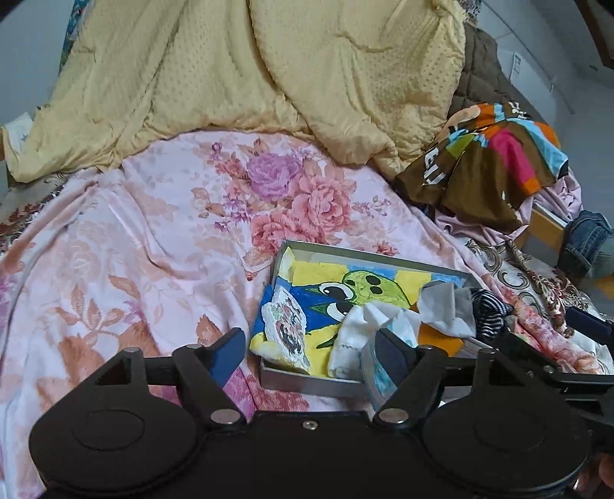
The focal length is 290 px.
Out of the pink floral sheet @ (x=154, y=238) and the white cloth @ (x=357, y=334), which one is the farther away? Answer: pink floral sheet
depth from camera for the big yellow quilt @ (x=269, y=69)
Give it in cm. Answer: 62.6
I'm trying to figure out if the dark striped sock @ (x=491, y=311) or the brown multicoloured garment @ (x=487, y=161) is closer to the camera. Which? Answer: dark striped sock
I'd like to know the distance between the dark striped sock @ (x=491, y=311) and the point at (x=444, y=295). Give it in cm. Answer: 7.8
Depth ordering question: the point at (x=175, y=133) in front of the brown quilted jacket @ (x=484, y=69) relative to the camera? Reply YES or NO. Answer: YES
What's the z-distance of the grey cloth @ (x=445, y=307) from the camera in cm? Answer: 27.6
